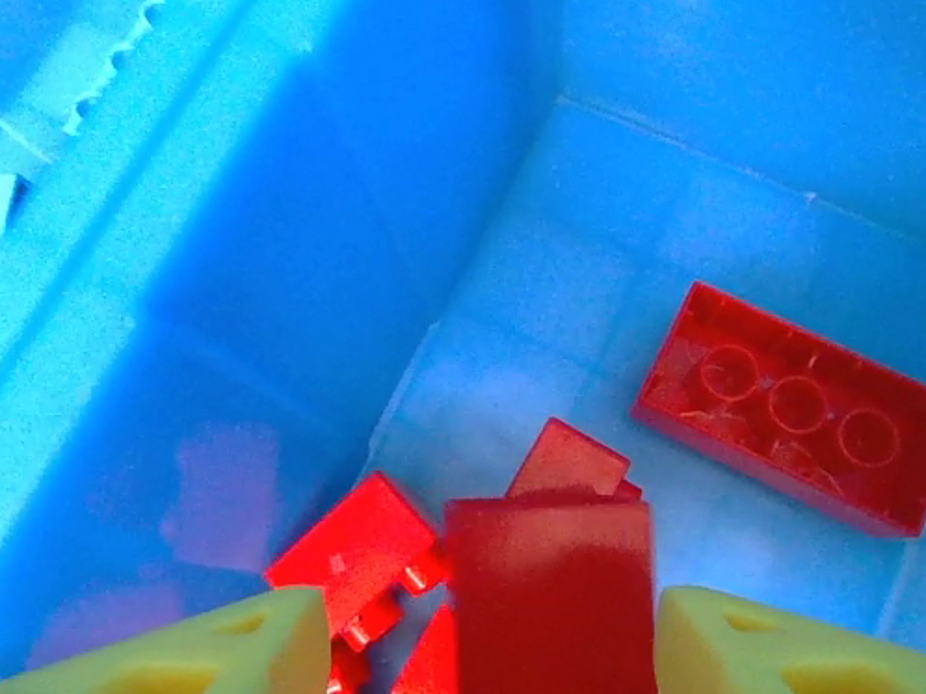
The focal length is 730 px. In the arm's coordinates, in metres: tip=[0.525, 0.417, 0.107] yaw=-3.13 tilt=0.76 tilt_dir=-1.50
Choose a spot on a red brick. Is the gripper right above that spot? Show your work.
Red brick: pixel (553, 642)
Spot straight below the gripper: (499, 612)
Error right in the picture ≈ 0.009 m
Error up in the picture ≈ -0.004 m
Picture right, in the arm's axes = (cos(yaw), sin(yaw)) = (cos(-3.13), sin(-3.13)) = (-1.000, -0.012)
Picture up, in the arm's axes = (-sin(yaw), cos(yaw)) = (0.012, -1.000)
Move = error right × picture right + error up × picture up = 0.009 × (-1.000, -0.012) + (-0.004) × (0.012, -1.000) = (-0.009, 0.004) m
Goal = tip + move = (0.525, 0.417) + (-0.009, 0.004) = (0.516, 0.421) m
Length of the move = √((-0.009)² + 0.004²) = 0.010 m
Lined up (within 0.02 m)? 0.010 < 0.02, so yes
